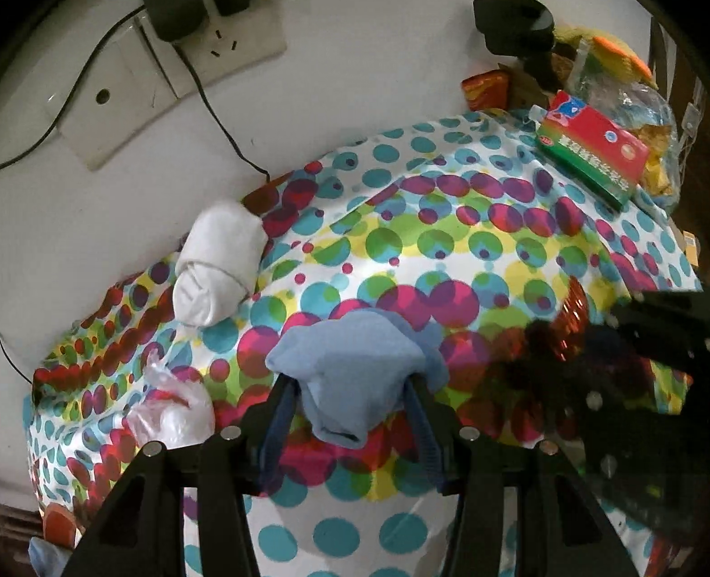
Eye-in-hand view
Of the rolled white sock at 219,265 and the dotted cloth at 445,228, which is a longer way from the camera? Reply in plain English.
Seen from the camera, of the rolled white sock at 219,265 and the dotted cloth at 445,228 the further one is the dotted cloth.
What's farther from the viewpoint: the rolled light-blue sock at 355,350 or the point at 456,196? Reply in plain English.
Between the rolled light-blue sock at 355,350 and the point at 456,196, the one lying at greater depth is the point at 456,196.
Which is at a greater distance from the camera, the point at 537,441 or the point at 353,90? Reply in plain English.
Of the point at 537,441 and the point at 353,90, the one with the larger depth is the point at 353,90.
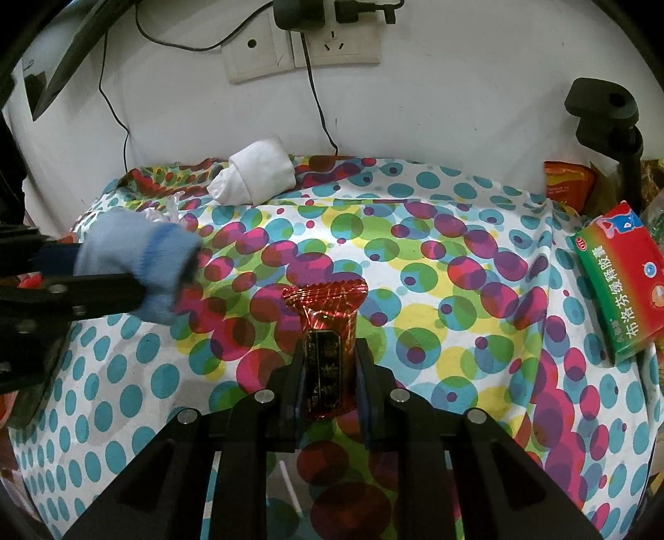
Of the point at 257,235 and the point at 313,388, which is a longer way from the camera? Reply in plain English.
Seen from the camera, of the point at 257,235 and the point at 313,388 the further one is the point at 257,235.
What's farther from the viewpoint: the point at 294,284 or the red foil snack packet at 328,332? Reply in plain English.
Between the point at 294,284 and the red foil snack packet at 328,332, the one lying at greater depth is the point at 294,284.
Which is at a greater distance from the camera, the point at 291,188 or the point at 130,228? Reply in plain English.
Of the point at 291,188 and the point at 130,228, the one with the larger depth is the point at 291,188.
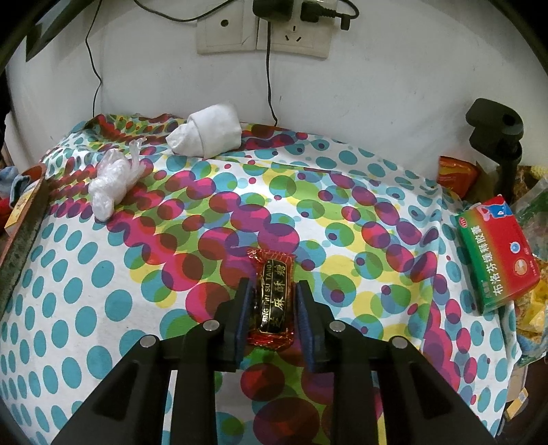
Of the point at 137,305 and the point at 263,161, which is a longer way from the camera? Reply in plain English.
Seen from the camera, of the point at 137,305 and the point at 263,161 the further one is the point at 263,161.
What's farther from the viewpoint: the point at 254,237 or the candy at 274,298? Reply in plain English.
Between the point at 254,237 and the candy at 274,298, the one lying at greater depth is the point at 254,237.
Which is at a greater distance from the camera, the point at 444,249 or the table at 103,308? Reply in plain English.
Of the point at 444,249 and the table at 103,308, the one with the larger depth is the point at 444,249.
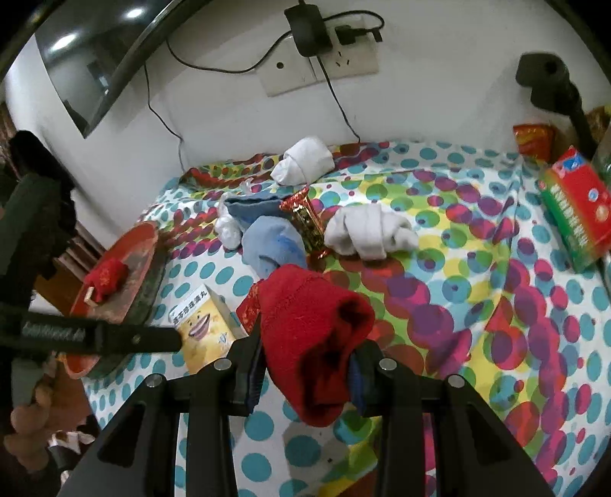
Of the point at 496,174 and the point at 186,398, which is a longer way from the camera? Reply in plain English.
Seen from the camera, of the point at 496,174 and the point at 186,398 the further one is the point at 496,174.
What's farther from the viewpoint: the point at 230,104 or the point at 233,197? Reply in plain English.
Between the point at 230,104 and the point at 233,197, the one lying at greater depth is the point at 230,104.
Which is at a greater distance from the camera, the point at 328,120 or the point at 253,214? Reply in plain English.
Of the point at 328,120 and the point at 253,214, the one with the larger depth is the point at 328,120.
